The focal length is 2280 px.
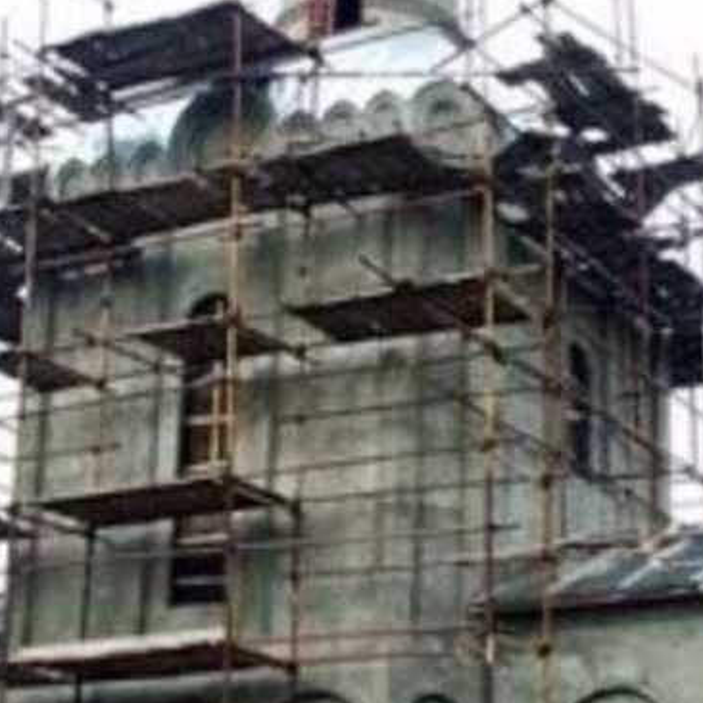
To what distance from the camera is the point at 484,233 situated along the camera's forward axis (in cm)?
2175

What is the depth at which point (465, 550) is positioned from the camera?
21817 millimetres

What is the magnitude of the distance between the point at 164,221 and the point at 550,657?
619cm

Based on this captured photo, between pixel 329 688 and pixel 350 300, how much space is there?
3640 mm

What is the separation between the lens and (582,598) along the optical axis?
20896 mm

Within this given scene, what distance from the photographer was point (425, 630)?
2117 centimetres

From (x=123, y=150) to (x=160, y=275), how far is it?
5.17ft

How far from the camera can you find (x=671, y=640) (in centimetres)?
2060

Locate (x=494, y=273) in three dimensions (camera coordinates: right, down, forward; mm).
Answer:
(1303, -709, 20724)

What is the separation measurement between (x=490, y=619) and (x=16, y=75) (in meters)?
8.65

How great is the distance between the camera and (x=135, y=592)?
23.0m

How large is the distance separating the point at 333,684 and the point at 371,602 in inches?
33.5

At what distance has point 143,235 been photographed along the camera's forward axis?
23844 mm

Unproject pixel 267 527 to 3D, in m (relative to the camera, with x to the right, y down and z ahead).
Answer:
(-0.81, 1.71, 22.18)

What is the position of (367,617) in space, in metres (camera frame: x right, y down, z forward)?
(0.15, 2.51, 21.50)

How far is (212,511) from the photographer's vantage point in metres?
22.2

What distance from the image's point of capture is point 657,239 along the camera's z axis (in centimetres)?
2504

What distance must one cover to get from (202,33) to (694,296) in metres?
6.41
